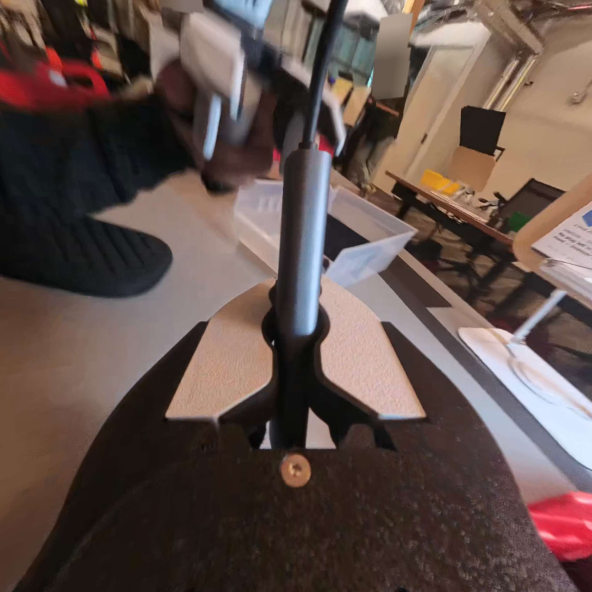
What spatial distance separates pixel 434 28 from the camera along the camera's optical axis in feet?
14.260

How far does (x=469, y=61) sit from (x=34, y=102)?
216.57 inches

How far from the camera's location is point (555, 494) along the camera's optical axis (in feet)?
0.840

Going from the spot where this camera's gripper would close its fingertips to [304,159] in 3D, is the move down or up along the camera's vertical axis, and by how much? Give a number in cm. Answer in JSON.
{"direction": "up", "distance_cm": 3.3}

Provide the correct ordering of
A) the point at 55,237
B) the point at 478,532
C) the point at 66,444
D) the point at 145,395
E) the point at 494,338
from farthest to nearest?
the point at 494,338 > the point at 55,237 > the point at 66,444 > the point at 145,395 > the point at 478,532

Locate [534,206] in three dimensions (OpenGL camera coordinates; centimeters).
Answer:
(220.6, 82.8, -229.5)

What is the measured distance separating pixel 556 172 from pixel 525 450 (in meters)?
4.900

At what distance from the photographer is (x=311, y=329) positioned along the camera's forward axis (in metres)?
0.085

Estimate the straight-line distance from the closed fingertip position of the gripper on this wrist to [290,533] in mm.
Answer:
113

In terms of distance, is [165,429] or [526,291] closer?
[165,429]

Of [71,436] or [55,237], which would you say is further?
[55,237]

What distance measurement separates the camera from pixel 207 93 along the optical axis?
122 millimetres

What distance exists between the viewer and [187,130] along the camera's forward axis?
0.166 m

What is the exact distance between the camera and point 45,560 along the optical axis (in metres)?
0.042

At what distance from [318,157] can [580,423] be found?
20.80 inches

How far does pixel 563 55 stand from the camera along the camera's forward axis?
3357 millimetres

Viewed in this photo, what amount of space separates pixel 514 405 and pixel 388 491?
16.75 inches

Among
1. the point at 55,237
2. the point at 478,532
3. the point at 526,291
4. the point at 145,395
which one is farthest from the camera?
the point at 526,291

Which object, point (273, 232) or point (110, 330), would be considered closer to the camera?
point (110, 330)

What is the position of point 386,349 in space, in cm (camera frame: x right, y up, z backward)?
(3.0, -1.8, -8.3)

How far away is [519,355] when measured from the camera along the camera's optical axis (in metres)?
0.435

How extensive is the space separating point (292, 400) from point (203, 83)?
13.9cm

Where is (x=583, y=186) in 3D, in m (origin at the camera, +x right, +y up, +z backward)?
(0.411, 0.157, -0.355)

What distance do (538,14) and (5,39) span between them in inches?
261.95

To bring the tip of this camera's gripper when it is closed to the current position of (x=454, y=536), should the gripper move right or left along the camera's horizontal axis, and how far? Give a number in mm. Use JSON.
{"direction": "right", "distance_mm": 27}

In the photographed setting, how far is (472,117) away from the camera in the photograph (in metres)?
1.601

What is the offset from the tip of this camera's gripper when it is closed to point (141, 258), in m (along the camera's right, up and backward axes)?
(-0.189, 0.038, -0.162)
